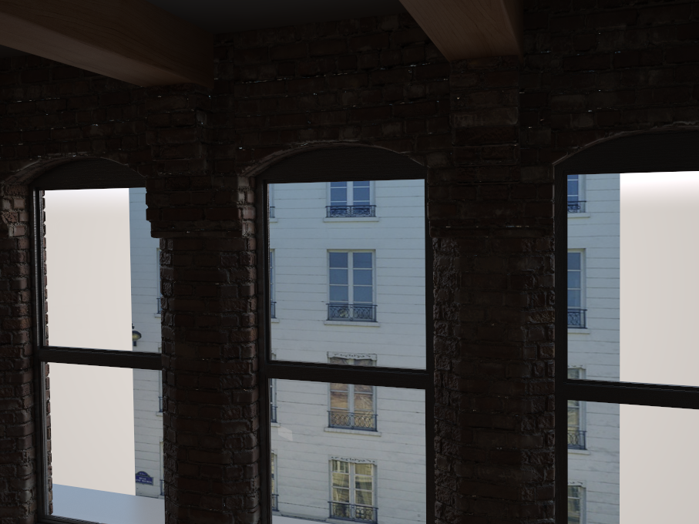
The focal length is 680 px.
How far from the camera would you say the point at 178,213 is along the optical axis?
11.2 feet

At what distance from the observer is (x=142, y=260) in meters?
3.78

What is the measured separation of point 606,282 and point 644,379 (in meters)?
0.45

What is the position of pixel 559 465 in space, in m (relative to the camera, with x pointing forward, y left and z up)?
(3.12, -0.94, -0.91)

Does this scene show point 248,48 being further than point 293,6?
Yes

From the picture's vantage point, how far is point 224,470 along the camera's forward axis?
3493 mm

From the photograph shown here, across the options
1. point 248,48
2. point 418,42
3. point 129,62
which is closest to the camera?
point 129,62

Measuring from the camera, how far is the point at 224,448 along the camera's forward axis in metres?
3.48

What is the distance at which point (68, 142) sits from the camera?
3598 millimetres

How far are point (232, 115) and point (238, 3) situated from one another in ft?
1.99

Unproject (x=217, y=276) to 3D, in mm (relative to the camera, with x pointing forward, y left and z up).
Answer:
(3420, 662, -71)

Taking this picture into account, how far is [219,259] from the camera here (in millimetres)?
3420

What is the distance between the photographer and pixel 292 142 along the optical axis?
3.21 m

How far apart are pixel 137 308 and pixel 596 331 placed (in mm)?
2404

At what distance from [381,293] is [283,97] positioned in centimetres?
106

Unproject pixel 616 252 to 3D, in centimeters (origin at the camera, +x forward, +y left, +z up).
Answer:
(302, -117, 4)

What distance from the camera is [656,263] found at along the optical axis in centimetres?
298

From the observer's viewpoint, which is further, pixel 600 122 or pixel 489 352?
pixel 489 352

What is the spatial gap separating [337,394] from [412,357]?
0.43 m

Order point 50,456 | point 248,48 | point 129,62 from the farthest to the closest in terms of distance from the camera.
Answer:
1. point 50,456
2. point 248,48
3. point 129,62

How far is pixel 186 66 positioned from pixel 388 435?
6.55 ft

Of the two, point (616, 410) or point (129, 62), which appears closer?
point (129, 62)

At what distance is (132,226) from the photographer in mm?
3786
